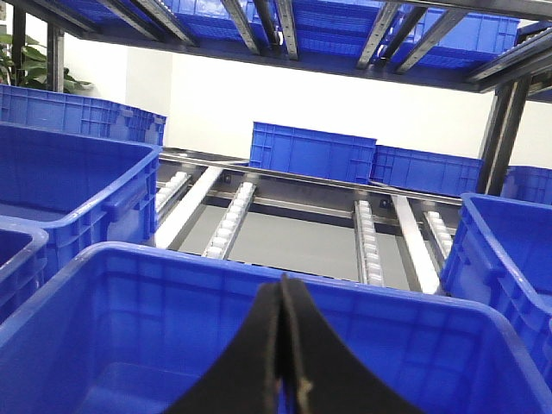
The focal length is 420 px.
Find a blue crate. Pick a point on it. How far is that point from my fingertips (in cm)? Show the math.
Where the fingertips would meet: at (284, 313), depth ≈ 11.7 cm
Blue crate: at (329, 155), depth ≈ 149.2 cm
Forward = object depth - fingertip depth = 149.2 - 11.7 = 137.5 cm
Right of the fingertips ≈ 19.3 cm
Down from the fingertips ≈ -17.9 cm
Total distance = sqrt(forward^2 + right^2 + down^2) = sqrt(137.5^2 + 19.3^2 + (-17.9)^2) = 140.0 cm
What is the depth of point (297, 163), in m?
1.509
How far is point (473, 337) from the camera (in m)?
0.439
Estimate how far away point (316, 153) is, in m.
1.496
